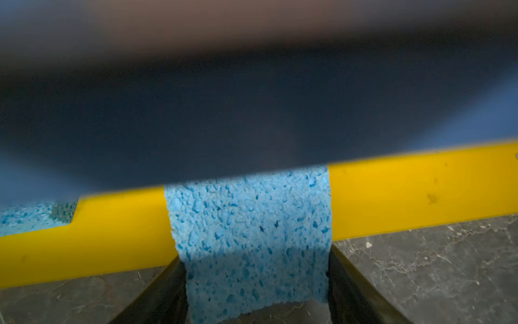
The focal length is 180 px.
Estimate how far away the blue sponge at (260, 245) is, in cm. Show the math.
Actual size ≈ 6.5 cm
Opposite edges: (179, 256), (331, 236)
Apparent size = √((331 − 179)² + (256 − 236)²) = 153 px
Distance from the camera = focal length × actual size / apparent size = 180 × 6.5 / 153 = 7.6 cm
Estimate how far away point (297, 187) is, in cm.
7.9
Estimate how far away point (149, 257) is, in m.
0.12
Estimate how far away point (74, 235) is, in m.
0.13
